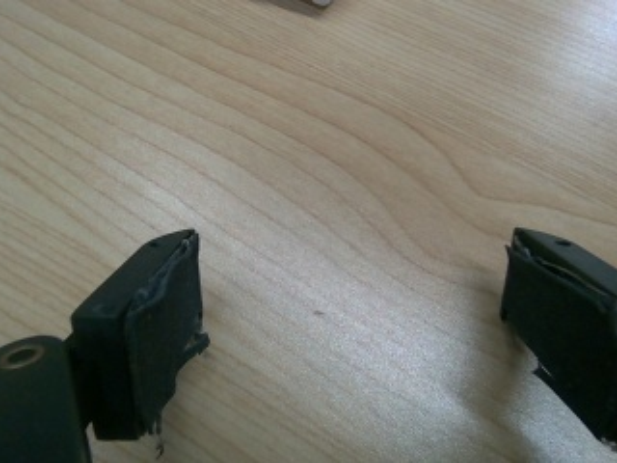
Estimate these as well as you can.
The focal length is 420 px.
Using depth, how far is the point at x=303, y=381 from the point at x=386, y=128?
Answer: About 79 mm
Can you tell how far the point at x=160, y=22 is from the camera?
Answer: About 156 mm
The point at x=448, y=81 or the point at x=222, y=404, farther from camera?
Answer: The point at x=448, y=81
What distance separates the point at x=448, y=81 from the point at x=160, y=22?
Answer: About 107 mm
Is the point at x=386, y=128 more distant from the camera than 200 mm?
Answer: No
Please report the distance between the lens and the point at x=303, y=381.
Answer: About 98 mm
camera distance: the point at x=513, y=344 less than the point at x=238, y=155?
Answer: Yes
